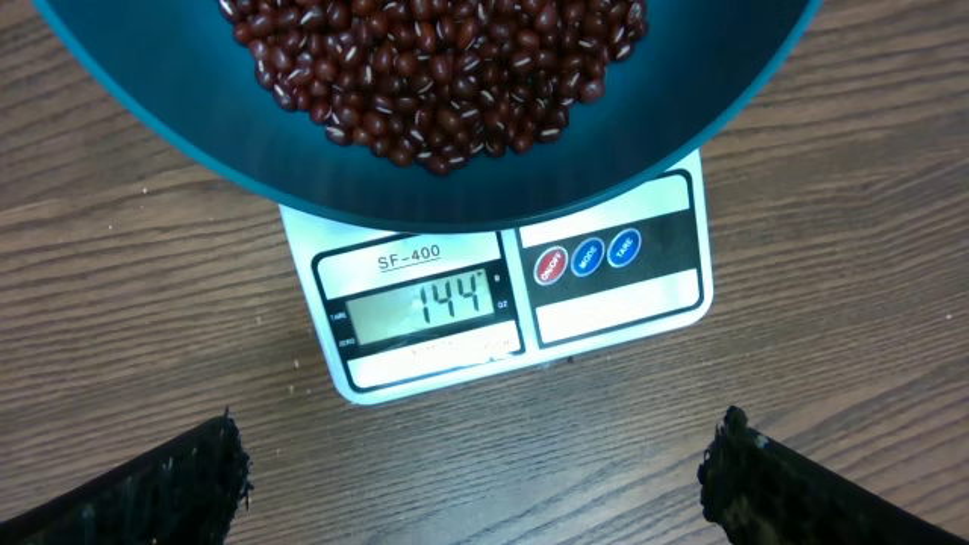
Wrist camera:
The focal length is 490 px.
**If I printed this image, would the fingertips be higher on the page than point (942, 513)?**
yes

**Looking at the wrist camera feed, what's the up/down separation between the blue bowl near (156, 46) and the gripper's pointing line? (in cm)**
up 7.0 cm

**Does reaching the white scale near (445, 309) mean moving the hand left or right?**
left

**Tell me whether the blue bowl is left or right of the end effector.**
left

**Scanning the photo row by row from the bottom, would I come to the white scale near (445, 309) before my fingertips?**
no

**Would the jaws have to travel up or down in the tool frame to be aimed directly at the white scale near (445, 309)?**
down

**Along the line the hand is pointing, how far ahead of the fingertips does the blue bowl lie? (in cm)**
5.0 cm

